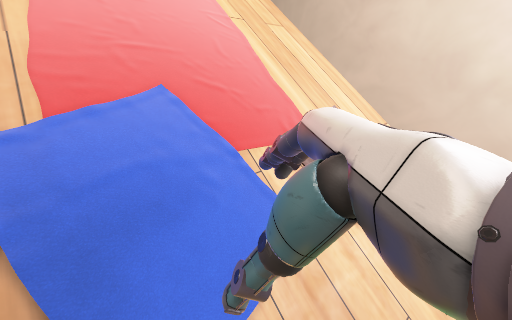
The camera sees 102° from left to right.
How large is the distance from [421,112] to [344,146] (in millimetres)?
2060

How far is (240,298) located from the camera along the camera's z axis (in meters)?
0.150

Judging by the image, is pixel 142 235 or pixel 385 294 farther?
pixel 385 294

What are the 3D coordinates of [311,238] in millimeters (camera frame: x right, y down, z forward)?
(26, 37, 100)

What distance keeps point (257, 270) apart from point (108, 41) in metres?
0.529

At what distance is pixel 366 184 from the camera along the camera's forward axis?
77 millimetres

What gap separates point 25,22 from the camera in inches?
14.86

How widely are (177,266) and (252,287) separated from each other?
6.41 inches

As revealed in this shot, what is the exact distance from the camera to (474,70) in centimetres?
139.1

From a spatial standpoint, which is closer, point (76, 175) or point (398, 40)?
point (76, 175)

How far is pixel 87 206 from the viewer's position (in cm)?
25.7

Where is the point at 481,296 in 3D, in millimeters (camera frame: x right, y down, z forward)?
(52, 32, 48)

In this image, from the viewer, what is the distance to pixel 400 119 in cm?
179.0

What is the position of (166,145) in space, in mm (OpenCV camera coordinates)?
(-148, -24, 345)

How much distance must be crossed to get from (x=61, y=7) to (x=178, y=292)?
595 millimetres

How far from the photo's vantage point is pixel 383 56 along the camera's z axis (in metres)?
1.769

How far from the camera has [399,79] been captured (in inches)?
67.84

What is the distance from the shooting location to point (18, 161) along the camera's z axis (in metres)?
0.255

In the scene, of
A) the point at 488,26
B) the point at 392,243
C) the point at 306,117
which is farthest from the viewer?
the point at 488,26

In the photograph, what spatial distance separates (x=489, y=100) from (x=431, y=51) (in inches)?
19.67

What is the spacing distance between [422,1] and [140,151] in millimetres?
2129

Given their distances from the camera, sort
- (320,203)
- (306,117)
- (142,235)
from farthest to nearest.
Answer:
(142,235)
(306,117)
(320,203)

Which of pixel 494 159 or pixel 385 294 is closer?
pixel 494 159
